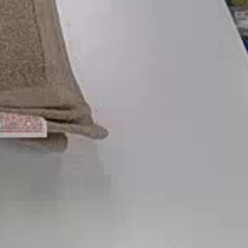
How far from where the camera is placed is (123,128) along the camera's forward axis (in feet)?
0.92

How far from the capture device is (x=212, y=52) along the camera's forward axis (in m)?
0.39

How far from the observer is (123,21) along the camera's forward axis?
332mm

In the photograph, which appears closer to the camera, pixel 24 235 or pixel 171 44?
pixel 24 235

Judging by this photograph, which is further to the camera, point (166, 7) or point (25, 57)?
point (166, 7)

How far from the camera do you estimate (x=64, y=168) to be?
0.24 meters

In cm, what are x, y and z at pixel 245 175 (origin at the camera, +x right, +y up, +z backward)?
(10.7, -4.5, -33.5)

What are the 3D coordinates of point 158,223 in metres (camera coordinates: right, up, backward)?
(0.024, -0.070, -0.264)

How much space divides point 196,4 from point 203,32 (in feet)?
0.13

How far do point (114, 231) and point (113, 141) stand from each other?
65 millimetres

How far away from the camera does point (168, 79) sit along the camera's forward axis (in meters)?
0.33

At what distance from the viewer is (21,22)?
262 millimetres

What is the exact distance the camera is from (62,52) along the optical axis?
0.27 meters

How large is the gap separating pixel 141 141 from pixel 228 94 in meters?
0.13

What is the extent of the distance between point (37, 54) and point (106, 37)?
0.08 metres

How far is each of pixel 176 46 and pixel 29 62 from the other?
0.533 feet

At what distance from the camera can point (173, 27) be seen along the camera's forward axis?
14.45 inches

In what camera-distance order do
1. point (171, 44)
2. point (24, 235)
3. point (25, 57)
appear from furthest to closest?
point (171, 44)
point (25, 57)
point (24, 235)

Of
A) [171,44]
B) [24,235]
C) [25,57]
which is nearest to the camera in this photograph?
[24,235]

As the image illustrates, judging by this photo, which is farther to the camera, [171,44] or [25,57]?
[171,44]

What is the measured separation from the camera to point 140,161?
0.908 feet

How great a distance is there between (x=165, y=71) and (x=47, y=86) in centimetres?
12.6

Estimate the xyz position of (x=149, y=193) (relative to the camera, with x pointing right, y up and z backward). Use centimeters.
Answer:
(1.8, -5.0, -27.1)
